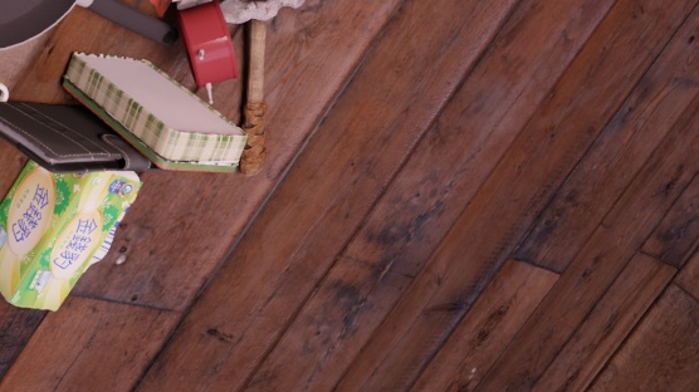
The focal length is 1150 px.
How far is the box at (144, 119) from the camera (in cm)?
124.5
